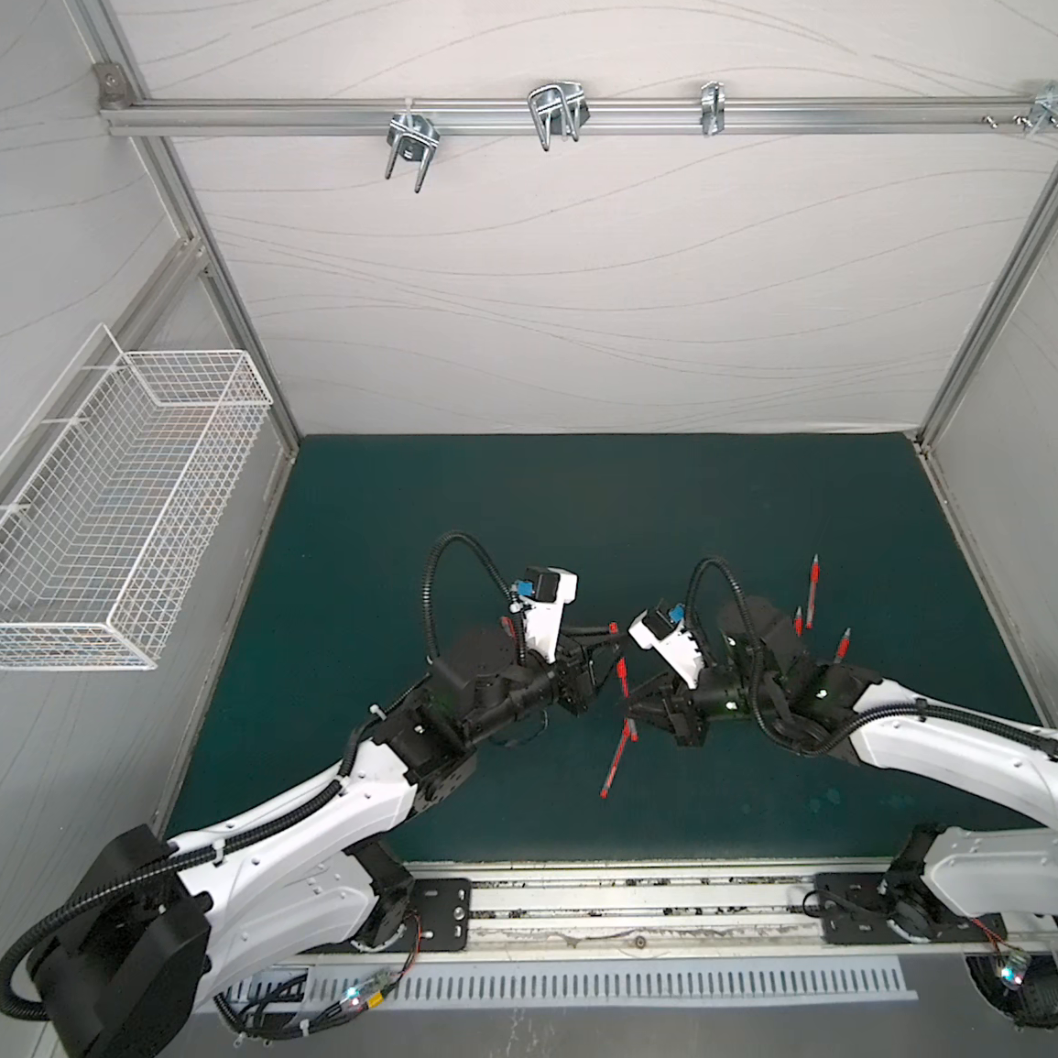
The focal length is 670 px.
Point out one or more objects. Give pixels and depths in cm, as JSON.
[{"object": "small metal bracket", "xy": [714, 120], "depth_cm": 79.7}, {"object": "white wire basket", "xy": [90, 538], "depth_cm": 70.0}, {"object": "white slotted cable duct", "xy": [315, 987], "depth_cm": 71.1}, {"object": "aluminium crossbar rail", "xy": [118, 115], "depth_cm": 78.7}, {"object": "aluminium base rail", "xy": [522, 913], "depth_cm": 76.5}]
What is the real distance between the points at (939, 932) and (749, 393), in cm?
82.7
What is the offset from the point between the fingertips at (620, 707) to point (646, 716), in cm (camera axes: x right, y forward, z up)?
2.8, -1.9, -0.4
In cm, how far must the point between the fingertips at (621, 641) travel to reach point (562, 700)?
10.4
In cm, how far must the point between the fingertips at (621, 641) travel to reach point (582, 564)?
11.2
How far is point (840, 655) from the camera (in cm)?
95.4
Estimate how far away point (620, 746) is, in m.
0.872
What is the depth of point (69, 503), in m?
0.689
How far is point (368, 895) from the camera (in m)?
0.624
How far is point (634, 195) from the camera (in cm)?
91.9
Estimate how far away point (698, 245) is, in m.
0.978
